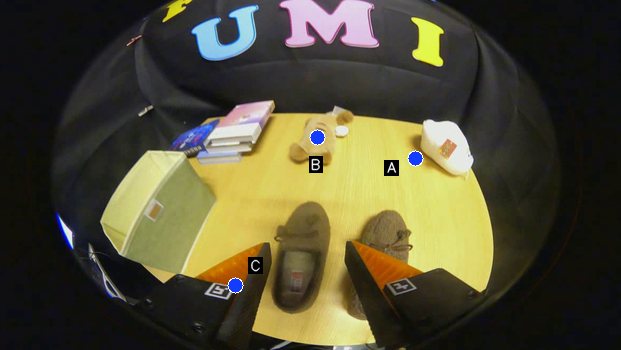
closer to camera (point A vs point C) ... Point C.
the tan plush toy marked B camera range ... 453 mm.
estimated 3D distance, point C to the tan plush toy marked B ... 428 mm.
